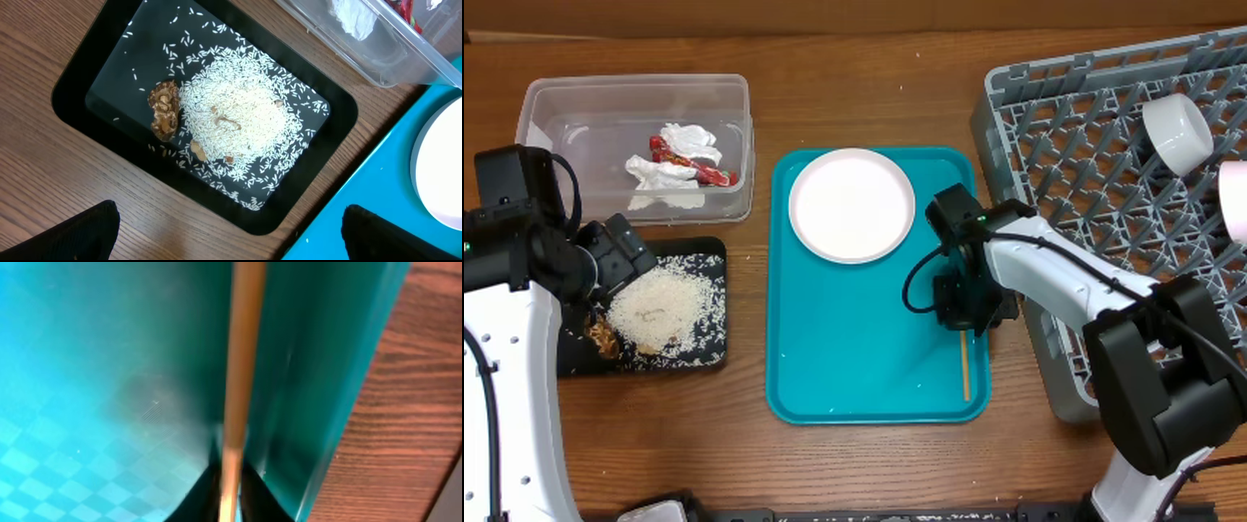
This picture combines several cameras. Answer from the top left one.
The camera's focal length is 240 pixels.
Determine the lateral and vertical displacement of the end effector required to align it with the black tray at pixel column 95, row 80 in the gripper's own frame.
Left 15.0 cm, up 1.0 cm

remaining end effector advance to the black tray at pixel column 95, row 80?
18.3 cm

